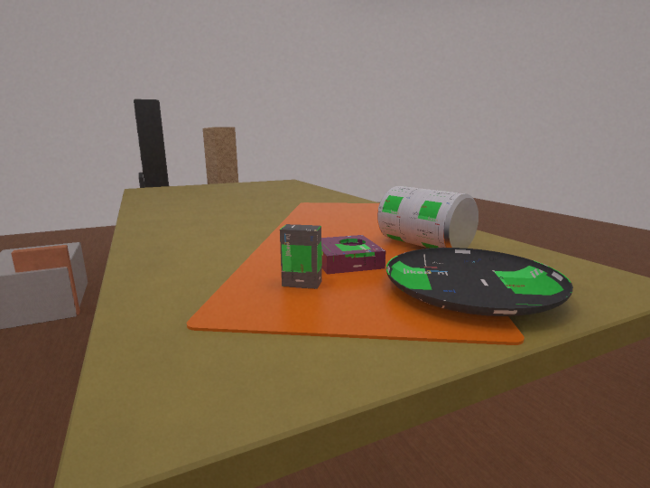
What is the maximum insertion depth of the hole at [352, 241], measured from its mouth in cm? 0.7 cm
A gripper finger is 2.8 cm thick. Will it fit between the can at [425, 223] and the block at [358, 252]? yes
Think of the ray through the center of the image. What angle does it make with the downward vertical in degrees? 74 deg
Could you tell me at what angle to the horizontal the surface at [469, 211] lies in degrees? 90 deg
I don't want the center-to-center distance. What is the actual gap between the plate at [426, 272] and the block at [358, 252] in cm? 1.3 cm
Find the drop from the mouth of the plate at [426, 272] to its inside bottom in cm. 1.3 cm
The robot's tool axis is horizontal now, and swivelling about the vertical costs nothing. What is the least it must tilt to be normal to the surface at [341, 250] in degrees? 88 deg
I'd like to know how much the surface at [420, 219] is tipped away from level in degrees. 80 deg
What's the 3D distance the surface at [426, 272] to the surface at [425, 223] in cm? 8.3 cm
